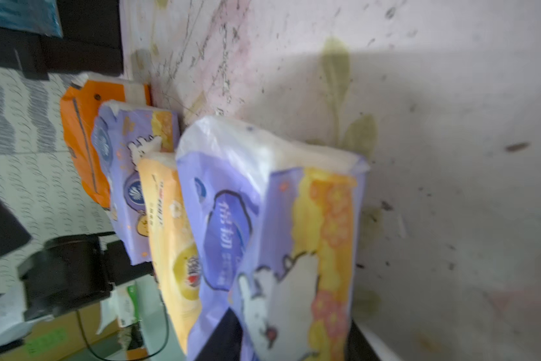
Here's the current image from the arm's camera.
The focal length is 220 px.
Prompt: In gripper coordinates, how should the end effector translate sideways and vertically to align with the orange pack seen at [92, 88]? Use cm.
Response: Move the gripper 20.4 cm left and 7.5 cm up.

